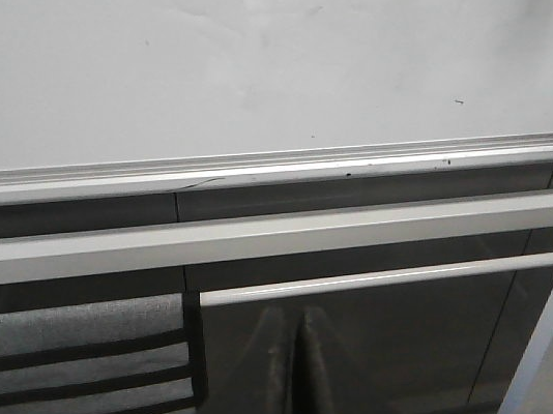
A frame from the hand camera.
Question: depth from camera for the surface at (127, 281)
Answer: 13.2 inches

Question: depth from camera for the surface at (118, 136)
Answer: 10.7 inches

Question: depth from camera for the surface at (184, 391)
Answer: 15.5 inches

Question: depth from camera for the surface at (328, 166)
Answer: 11.6 inches

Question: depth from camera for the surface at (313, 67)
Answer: 10.4 inches

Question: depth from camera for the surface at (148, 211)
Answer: 12.1 inches

